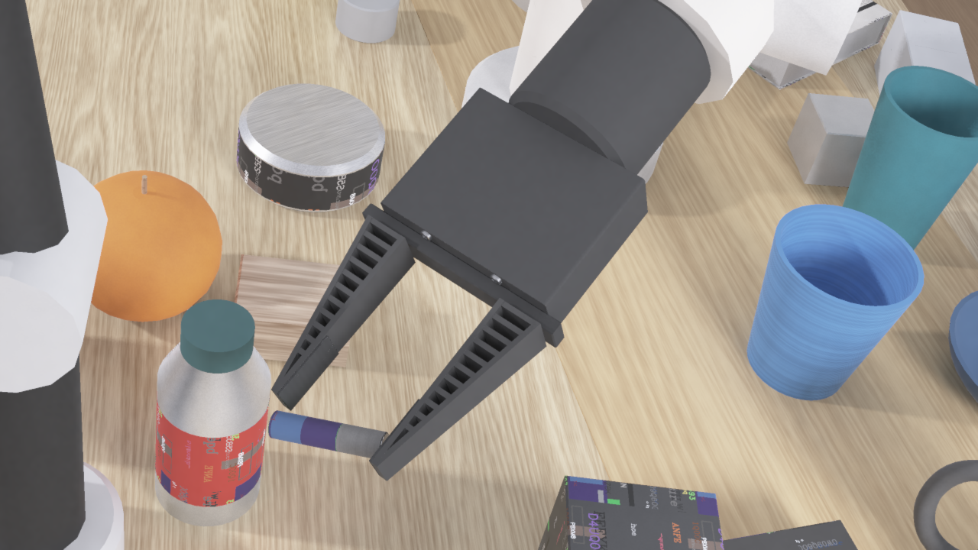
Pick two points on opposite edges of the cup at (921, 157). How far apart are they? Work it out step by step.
Real size ≈ 6.3 cm
Edge pixels: (865, 138), (969, 173)
Apparent size = √((969 - 865)² + (173 - 138)²) = 110 px
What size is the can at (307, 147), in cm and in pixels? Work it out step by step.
Real size ≈ 8.2 cm
Edge pixels: (238, 142), (382, 153)
Apparent size = √((382 - 238)² + (153 - 142)²) = 144 px
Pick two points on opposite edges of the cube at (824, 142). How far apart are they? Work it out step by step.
Real size ≈ 6.1 cm
Edge pixels: (811, 184), (840, 96)
Apparent size = √((840 - 811)² + (184 - 96)²) = 93 px
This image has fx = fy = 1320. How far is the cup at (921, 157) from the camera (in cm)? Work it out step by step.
Depth = focal length · real size / apparent size = 1320 · 6.3 / 110 = 75.6 cm
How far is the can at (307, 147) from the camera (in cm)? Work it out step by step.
Depth = focal length · real size / apparent size = 1320 · 8.2 / 144 = 75.2 cm
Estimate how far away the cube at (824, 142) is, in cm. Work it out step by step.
Depth = focal length · real size / apparent size = 1320 · 6.1 / 93 = 86.6 cm
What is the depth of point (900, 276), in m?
0.708
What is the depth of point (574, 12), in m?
0.750
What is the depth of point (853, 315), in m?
0.667
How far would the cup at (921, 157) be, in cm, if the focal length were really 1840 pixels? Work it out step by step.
Depth = focal length · real size / apparent size = 1840 · 6.3 / 110 = 105.4 cm
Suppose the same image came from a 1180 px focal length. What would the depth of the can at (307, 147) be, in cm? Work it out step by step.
Depth = focal length · real size / apparent size = 1180 · 8.2 / 144 = 67.2 cm
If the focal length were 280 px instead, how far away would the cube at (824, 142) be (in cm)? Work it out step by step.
Depth = focal length · real size / apparent size = 280 · 6.1 / 93 = 18.4 cm
